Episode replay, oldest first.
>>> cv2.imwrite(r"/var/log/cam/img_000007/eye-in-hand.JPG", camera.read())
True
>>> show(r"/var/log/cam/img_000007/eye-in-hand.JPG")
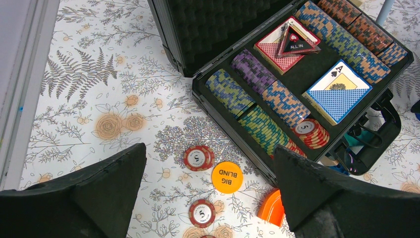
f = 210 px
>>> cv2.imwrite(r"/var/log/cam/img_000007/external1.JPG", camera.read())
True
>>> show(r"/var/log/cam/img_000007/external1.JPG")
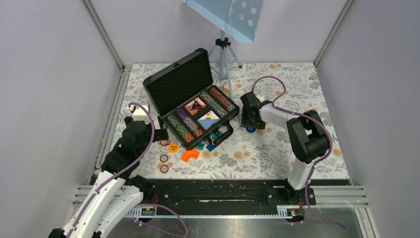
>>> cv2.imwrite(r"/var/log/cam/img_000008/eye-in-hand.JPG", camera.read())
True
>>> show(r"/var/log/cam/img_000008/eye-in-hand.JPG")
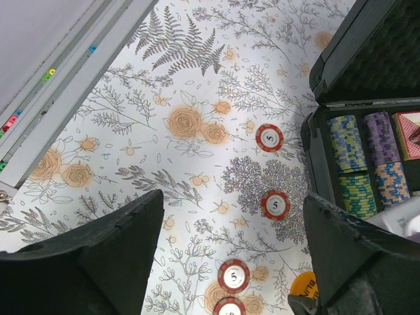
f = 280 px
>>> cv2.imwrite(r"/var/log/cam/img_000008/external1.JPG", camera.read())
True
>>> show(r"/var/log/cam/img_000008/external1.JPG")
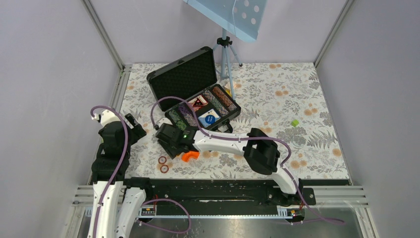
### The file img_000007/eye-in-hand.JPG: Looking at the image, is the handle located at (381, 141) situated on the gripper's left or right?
Right.

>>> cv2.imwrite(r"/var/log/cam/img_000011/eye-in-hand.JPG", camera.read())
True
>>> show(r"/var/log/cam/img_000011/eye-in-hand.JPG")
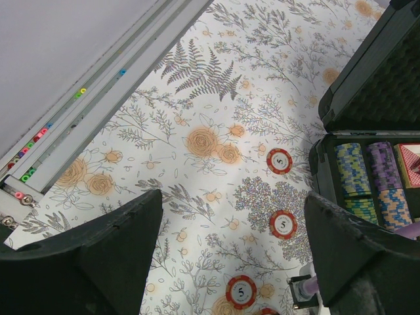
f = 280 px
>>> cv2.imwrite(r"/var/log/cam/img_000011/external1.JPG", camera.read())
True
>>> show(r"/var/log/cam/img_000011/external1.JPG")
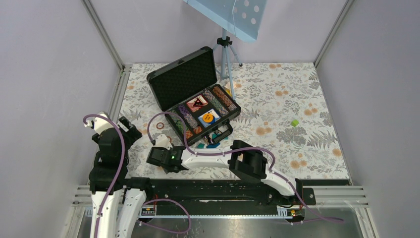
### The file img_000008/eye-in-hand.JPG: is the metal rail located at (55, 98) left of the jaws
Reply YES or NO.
YES.

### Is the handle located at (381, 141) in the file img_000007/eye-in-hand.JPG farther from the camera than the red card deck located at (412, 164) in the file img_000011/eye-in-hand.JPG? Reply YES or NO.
NO.

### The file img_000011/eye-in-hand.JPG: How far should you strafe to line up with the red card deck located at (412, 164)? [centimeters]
Right: 25.7 centimeters.

